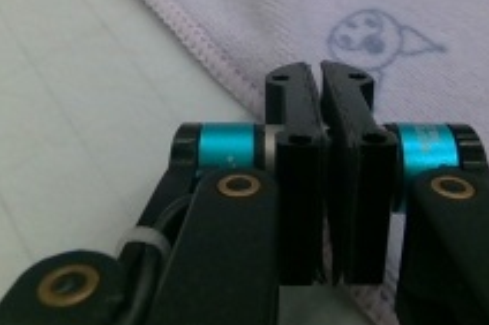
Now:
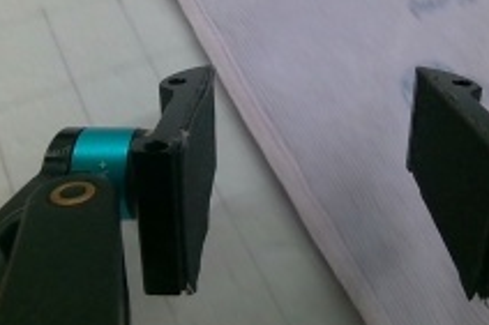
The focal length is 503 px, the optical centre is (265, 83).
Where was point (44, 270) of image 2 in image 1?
on the gripper
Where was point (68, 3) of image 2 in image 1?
out of view
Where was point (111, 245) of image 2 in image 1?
on the gripper
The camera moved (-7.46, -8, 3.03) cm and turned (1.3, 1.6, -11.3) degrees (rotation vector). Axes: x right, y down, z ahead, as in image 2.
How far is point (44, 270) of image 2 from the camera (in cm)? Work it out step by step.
Same point in image 1: it moves with the camera, so can't triangulate
Depth by eye ~ 5.3 cm
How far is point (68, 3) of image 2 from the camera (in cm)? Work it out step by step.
Same point in image 1: out of view, so can't triangulate
Depth by eye ~ 13.6 cm
